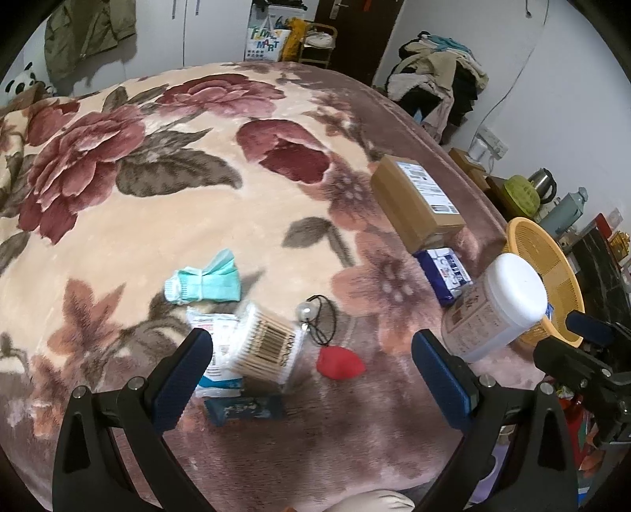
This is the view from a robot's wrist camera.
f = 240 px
In terms of depth, which comes first from the camera: the surface at 462,259 or the red sponge at 339,364?
Answer: red sponge at 339,364
Depth of the surface at 166,411 from the viewer in centimeters?
Answer: 6.2
the surface at 279,335 or the surface at 420,73 nearer to camera
Answer: surface at 279,335
